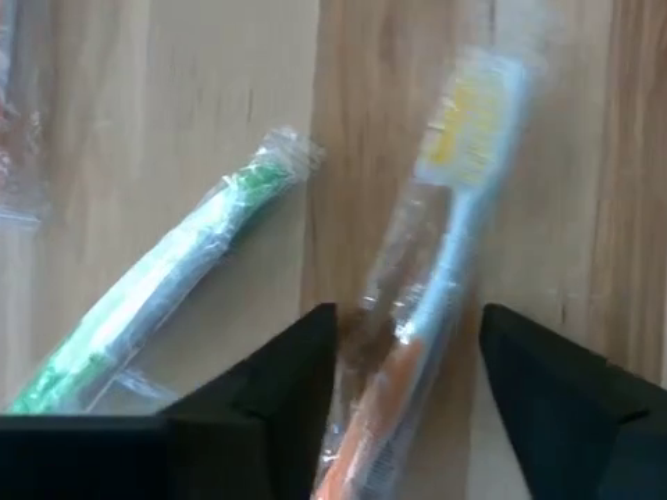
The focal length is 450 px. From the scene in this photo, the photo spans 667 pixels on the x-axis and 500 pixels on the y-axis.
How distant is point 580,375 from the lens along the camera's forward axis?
0.221 ft

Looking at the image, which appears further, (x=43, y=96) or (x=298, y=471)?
(x=43, y=96)

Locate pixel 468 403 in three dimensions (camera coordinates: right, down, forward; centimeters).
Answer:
(3.0, 3.4, 9.7)

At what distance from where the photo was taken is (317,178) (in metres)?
0.10

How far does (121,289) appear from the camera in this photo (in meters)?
0.10

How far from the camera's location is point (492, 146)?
9.7cm

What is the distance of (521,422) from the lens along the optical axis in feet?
0.27

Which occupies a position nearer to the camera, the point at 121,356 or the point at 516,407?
the point at 516,407

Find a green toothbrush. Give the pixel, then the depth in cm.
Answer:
(160, 284), 10.2 cm

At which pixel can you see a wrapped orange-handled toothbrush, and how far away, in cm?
[435, 267], 9.7 cm

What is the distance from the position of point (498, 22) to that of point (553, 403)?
8.5 centimetres

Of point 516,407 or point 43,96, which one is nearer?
point 516,407

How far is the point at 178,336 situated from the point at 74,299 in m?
0.03

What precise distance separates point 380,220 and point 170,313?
0.05m

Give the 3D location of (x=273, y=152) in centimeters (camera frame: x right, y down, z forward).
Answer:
(-1.4, -2.2, 10.4)

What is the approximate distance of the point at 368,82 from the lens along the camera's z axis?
0.10 meters

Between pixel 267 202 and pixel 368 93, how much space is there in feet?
0.11

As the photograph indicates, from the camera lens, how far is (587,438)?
0.205 ft

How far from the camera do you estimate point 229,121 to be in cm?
10.7
